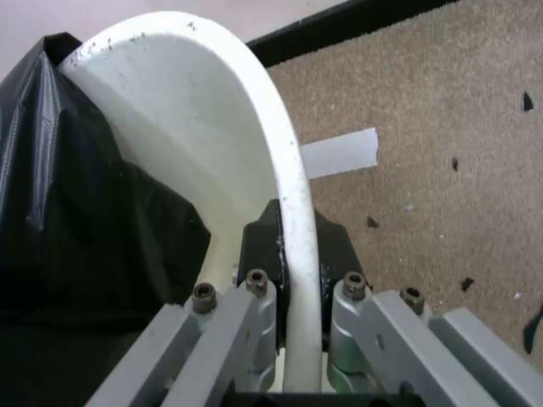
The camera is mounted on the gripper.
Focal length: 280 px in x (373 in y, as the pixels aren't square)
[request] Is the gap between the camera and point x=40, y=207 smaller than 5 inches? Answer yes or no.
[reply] no
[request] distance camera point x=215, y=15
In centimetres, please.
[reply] 49.9 centimetres
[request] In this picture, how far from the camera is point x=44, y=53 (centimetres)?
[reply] 18.9 centimetres
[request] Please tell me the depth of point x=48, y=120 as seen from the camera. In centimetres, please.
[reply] 19.1 centimetres
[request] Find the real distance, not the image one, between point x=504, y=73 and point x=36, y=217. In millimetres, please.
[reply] 550 millimetres
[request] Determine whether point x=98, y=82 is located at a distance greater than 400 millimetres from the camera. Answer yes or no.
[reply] no
